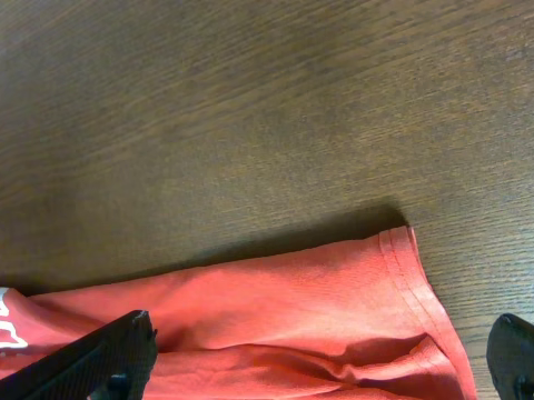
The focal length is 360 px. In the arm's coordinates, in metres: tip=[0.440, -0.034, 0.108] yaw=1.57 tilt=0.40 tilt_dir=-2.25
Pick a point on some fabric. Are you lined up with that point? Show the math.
Fabric: at (316, 322)
Spot straight below the gripper: (383, 231)
Error right in the picture ≈ -0.038 m
Error up in the picture ≈ -0.061 m
Picture right, in the arm's axes = (cos(yaw), sin(yaw)) = (cos(1.57), sin(1.57)) = (0.001, 1.000)
Picture up, in the arm's axes = (-sin(yaw), cos(yaw)) = (-1.000, 0.001)
Move = error right × picture right + error up × picture up = -0.038 × (0.001, 1.000) + (-0.061) × (-1.000, 0.001) = (0.061, -0.038) m
Goal = tip + move = (0.440, -0.034) + (0.061, -0.038) = (0.501, -0.072) m
Length of the move = √(0.061² + (-0.038)²) = 0.072 m
Lined up (within 0.02 m)? 0.072 ≥ 0.02, so no
